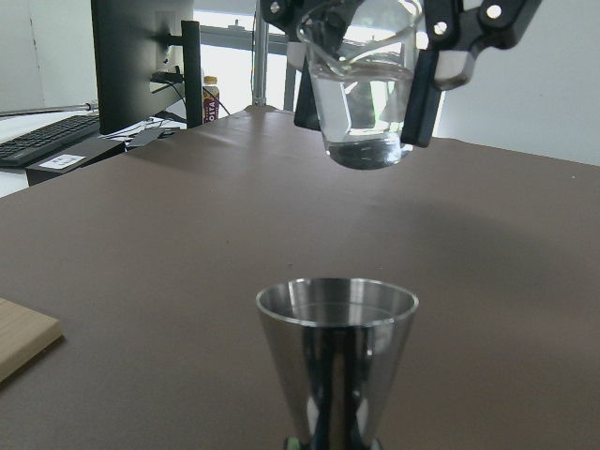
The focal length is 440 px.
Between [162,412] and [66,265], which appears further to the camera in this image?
[66,265]

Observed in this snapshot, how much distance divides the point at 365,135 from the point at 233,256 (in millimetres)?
389

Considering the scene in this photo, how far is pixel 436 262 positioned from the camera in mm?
573

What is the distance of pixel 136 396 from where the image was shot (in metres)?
0.343

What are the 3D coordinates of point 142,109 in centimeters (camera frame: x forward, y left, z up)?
(95.0, 34.5, 25.8)

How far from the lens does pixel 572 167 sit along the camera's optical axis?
1.039 meters

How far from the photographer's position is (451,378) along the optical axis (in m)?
0.390

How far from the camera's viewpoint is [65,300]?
1.443 ft

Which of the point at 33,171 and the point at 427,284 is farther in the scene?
the point at 33,171

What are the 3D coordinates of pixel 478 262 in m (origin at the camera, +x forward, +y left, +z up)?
(0.583, -0.238, -0.047)

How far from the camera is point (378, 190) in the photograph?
31.05 inches

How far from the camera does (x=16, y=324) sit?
378 mm

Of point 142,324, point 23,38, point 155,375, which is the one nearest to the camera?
point 155,375

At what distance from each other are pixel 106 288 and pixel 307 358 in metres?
0.365

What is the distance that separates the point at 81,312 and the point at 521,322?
0.457 metres

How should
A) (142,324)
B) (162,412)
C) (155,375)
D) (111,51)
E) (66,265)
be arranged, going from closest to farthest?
(162,412), (155,375), (142,324), (66,265), (111,51)

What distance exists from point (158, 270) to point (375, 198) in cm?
40.0

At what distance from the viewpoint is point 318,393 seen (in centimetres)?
17.0

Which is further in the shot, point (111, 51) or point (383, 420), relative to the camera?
point (111, 51)

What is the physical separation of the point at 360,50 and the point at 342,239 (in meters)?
0.450

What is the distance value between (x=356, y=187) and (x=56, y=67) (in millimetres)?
1937

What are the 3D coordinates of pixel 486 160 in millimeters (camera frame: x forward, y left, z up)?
(1023, -435, 157)

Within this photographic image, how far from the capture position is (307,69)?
7.22 inches
